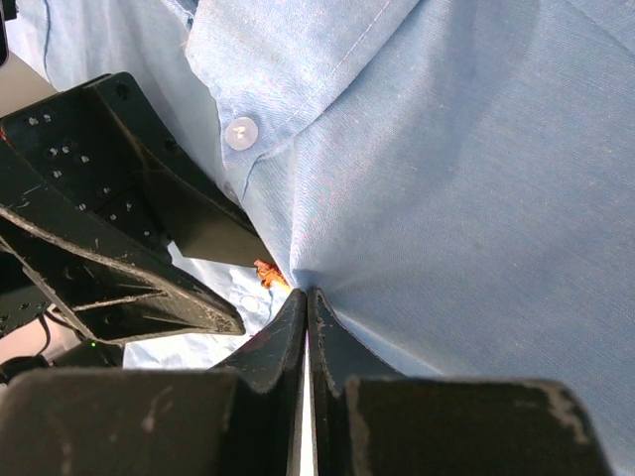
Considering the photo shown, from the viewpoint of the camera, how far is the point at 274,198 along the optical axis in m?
0.152

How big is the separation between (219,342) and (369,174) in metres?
0.214

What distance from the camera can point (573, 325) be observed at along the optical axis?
0.378 ft

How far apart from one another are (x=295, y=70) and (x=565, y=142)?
0.265 ft

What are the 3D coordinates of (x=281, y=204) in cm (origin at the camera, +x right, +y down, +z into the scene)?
(-1.4, -1.4, 15.1)

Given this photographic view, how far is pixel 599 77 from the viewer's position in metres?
0.087

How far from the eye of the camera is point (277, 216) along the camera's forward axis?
0.152 metres

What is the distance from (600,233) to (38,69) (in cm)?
36.0

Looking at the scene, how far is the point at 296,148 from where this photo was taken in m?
0.139

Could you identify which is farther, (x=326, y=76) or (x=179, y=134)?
(x=179, y=134)

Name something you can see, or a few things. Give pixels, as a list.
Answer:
- clear button (241,131)

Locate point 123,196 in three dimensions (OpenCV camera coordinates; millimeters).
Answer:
(-99, -23, 197)

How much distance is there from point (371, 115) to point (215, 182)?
0.322 feet

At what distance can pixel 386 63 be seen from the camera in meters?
0.115

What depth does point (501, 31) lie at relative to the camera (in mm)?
94

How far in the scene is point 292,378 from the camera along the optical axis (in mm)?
69

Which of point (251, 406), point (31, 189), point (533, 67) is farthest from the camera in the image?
point (31, 189)

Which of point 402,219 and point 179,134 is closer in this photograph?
point 402,219
